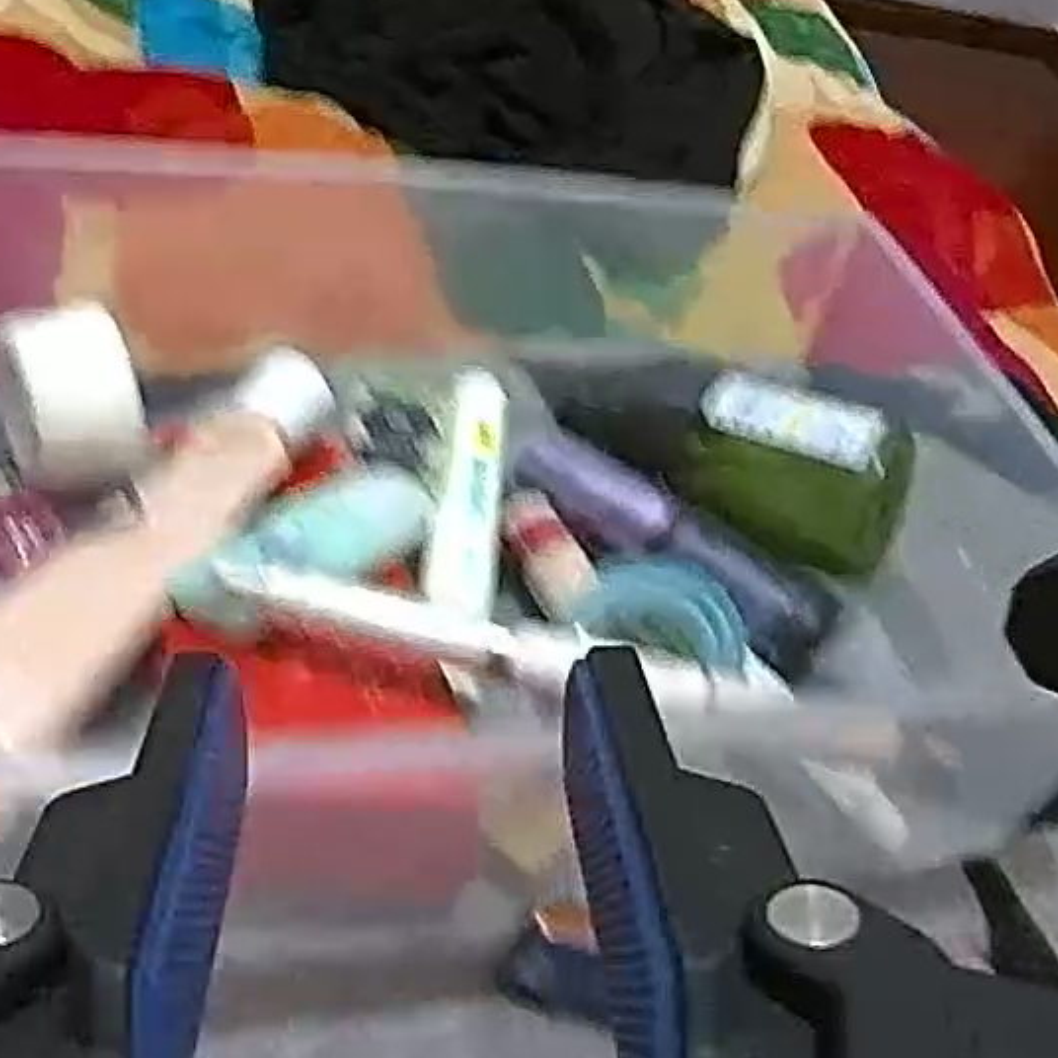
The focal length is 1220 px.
- To lose sight of the beige tube as quickly as possible by panning, which way should the camera go, left or right?
- right
- If this photo were flipped top-to-bottom, on which side of centre would the white tape roll be: right or left?
- left
- Which vertical edge of the frame is the closest one to the beige tube, left or right?
- left
